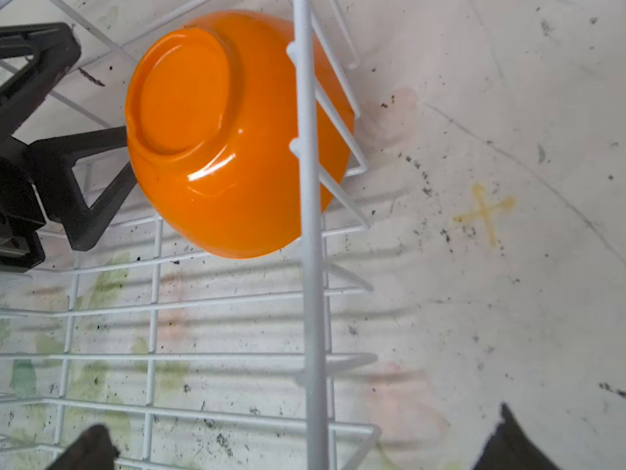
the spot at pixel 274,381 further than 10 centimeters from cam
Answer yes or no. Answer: Yes.
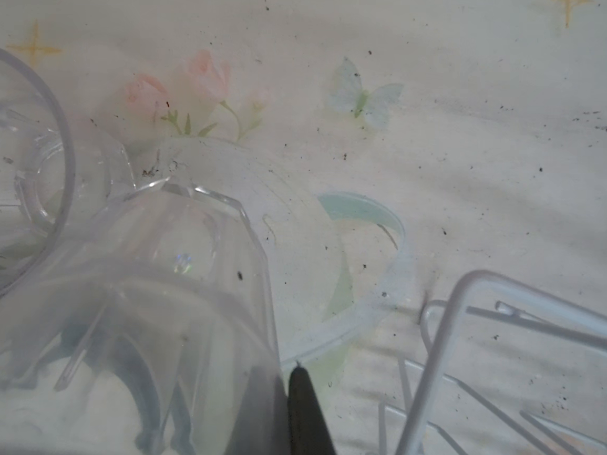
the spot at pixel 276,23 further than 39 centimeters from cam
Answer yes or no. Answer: No.
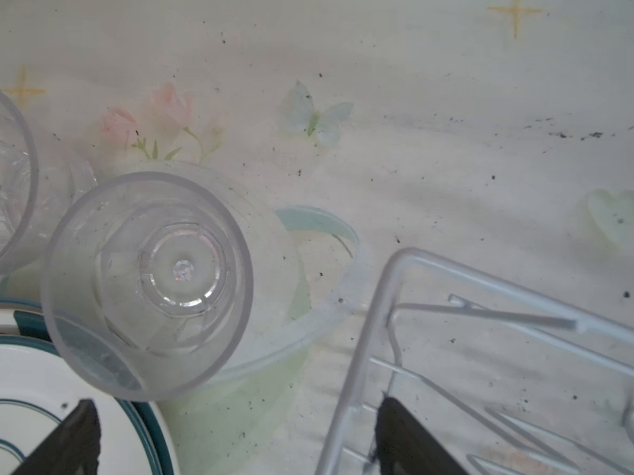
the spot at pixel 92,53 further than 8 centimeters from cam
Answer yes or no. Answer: Yes.
